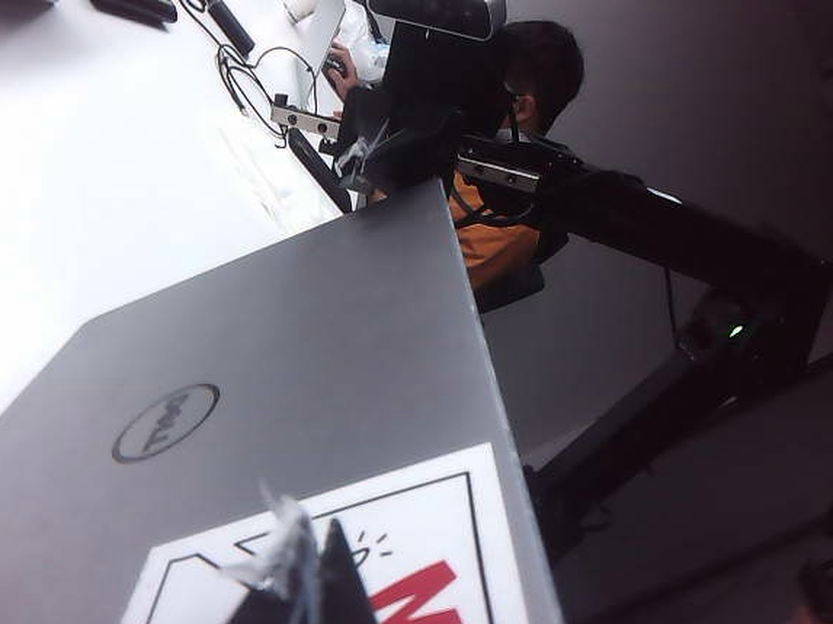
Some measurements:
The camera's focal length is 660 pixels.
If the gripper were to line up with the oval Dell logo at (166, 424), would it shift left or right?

Left, I think.

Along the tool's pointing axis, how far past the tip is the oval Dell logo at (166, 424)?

0.11 metres in the pointing direction.

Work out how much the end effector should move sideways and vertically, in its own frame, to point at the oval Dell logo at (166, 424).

Move the gripper 0.07 metres to the left and 0.08 metres down.

